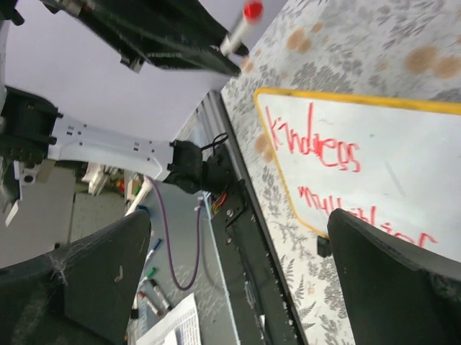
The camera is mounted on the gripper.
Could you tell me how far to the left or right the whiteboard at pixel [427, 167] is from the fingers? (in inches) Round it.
5 right
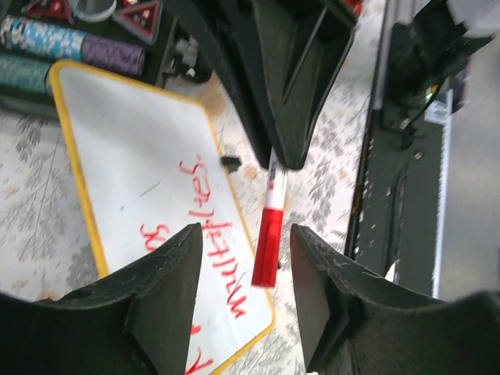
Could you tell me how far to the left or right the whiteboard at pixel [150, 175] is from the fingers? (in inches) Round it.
4 left
